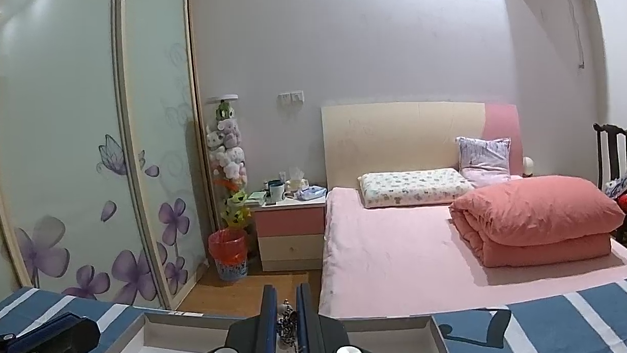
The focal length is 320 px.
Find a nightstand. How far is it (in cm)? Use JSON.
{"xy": [288, 225], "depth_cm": 189.5}
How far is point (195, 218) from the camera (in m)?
2.047
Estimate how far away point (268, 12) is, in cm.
183.3
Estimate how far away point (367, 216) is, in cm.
153.9
